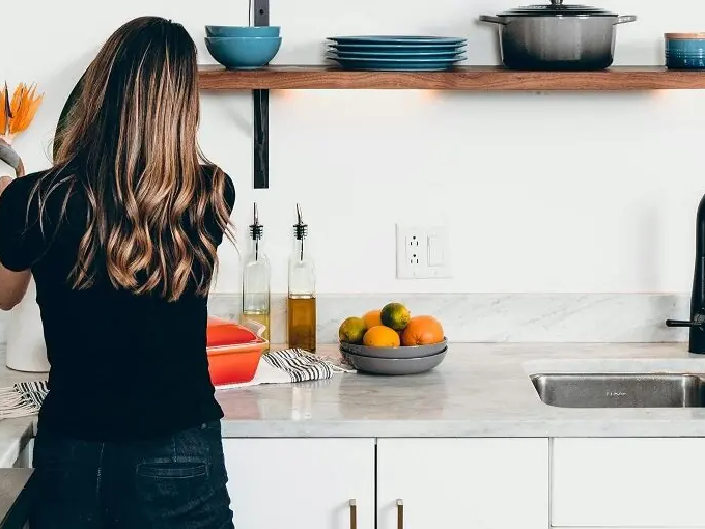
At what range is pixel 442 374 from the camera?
2.33m

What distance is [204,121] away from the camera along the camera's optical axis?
8.49ft

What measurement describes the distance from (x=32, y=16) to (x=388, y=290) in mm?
966

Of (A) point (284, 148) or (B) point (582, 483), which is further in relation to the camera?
(A) point (284, 148)

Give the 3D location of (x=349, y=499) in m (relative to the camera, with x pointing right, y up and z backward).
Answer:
(0.00, -0.40, -2.05)

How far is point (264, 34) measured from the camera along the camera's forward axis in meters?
2.34

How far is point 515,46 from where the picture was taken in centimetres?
235

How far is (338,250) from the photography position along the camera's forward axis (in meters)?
2.62

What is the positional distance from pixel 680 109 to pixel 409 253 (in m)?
0.66

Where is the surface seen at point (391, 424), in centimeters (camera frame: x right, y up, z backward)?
(7, -27, -202)

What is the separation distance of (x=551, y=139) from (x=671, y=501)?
87 centimetres

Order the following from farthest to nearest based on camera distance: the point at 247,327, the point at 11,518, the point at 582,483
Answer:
the point at 247,327
the point at 582,483
the point at 11,518

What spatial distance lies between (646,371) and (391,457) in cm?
68

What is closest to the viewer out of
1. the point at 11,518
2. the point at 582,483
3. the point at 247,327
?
the point at 11,518

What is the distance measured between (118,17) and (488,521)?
1.32m

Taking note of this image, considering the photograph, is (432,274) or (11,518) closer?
(11,518)

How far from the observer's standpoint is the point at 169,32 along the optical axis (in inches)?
71.0

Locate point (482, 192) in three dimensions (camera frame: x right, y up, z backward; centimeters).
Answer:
(28, 16, -260)

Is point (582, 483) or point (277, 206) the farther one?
point (277, 206)

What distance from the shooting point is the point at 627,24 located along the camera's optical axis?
8.37 ft

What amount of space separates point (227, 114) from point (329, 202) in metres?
0.29

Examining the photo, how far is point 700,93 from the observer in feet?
8.38

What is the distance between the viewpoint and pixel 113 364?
1.78 meters
